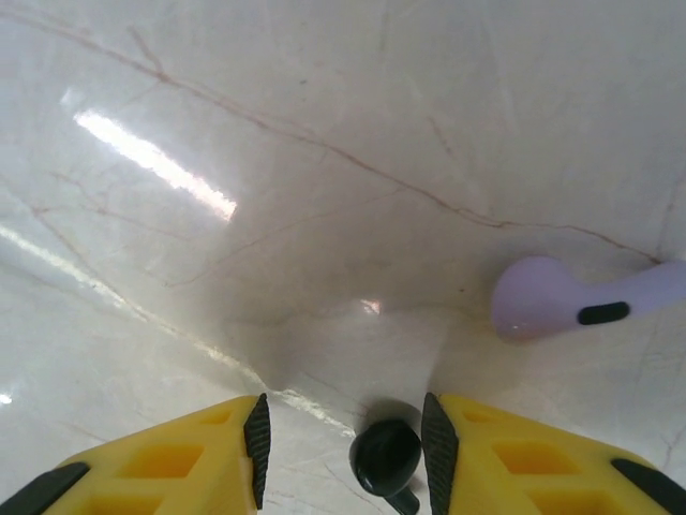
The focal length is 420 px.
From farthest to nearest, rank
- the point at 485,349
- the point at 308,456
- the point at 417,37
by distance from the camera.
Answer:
the point at 308,456
the point at 485,349
the point at 417,37

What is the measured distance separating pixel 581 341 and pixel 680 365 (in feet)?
0.064

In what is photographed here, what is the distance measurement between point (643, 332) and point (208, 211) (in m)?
0.083

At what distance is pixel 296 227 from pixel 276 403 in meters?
0.046

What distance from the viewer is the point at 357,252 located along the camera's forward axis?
7.7cm

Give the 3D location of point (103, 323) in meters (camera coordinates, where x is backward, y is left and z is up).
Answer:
(-0.093, 0.052, -0.014)

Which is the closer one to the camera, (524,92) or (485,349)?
(524,92)

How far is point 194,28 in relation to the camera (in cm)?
6.1

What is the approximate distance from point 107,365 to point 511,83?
10.2 cm

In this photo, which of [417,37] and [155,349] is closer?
[417,37]

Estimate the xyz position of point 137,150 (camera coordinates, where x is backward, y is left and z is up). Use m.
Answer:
(-0.072, 0.034, 0.019)

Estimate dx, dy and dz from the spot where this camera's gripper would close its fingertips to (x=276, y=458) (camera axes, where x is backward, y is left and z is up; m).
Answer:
(-0.016, 0.018, -0.017)

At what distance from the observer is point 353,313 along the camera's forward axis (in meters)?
0.083

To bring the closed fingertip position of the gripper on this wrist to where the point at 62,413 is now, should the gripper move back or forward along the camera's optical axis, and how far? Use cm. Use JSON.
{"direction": "forward", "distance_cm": 1.8}

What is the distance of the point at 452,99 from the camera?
62 mm

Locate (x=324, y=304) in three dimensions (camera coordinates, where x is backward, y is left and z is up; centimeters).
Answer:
(-8.3, 0.3, -0.9)

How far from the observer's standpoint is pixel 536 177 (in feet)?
0.217

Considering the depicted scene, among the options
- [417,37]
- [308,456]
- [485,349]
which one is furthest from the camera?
[308,456]

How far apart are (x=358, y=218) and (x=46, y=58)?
0.183 ft

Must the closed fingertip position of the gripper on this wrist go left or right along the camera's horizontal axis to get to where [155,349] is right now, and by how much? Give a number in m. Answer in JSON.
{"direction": "left", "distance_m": 0.043}

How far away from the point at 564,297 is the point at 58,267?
0.095 m

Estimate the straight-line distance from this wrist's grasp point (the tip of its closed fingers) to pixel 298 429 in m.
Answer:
0.016

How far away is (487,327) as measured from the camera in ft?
0.267

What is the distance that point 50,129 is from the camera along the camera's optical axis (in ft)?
0.235

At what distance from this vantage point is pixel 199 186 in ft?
0.242

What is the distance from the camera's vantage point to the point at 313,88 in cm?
6.4

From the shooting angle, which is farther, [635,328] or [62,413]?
[62,413]
